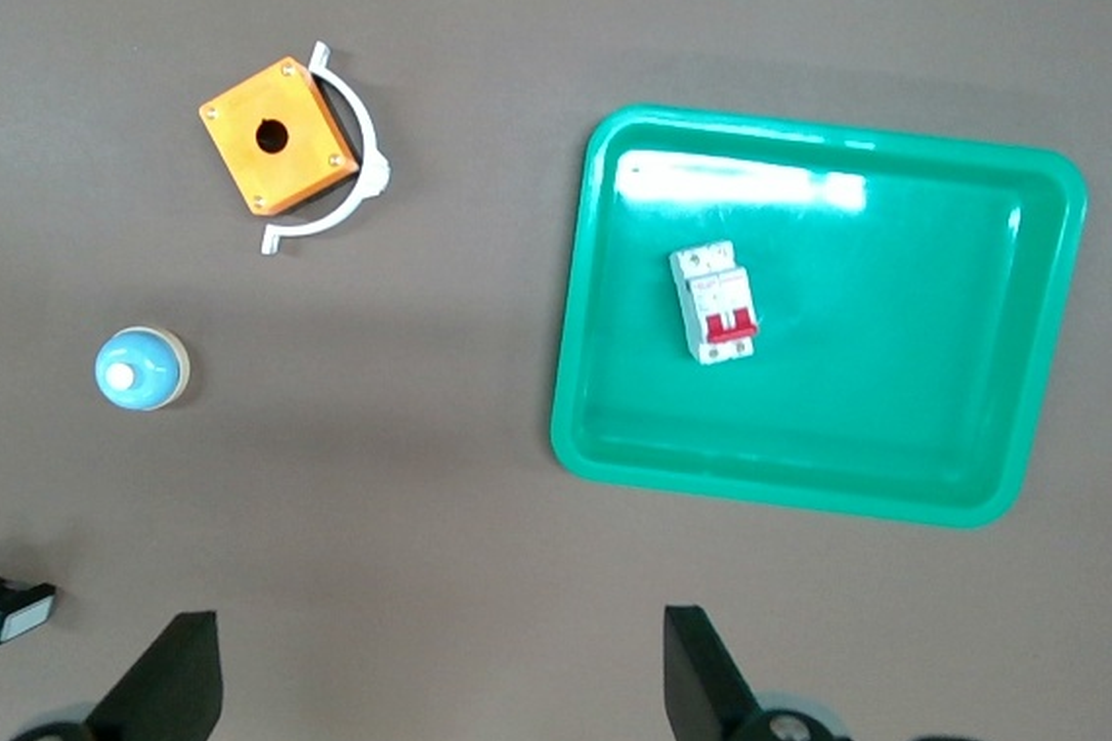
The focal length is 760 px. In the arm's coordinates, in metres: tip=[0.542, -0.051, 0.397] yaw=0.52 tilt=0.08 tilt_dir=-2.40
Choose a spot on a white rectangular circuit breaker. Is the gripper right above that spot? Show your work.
White rectangular circuit breaker: pixel (714, 290)
Where the gripper would land: (513, 356)
Gap right in the image ≈ 0.130 m
Gap up in the image ≈ 0.051 m
Image right, in the arm's axes = (cos(yaw), sin(yaw)) = (cos(0.52), sin(0.52)) = (0.868, 0.497)
Image up, in the arm's axes = (-sin(yaw), cos(yaw)) = (-0.497, 0.868)
Move = gap right × image right + gap up × image up = 0.130 × (0.868, 0.497) + 0.051 × (-0.497, 0.868) = (0.087, 0.109) m
Goal = tip + move = (0.542, -0.051) + (0.087, 0.109) = (0.629, 0.058) m
Length of the move = √(0.087² + 0.109²) = 0.139 m
Lined up (within 0.02 m)? 0.139 ≥ 0.02, so no
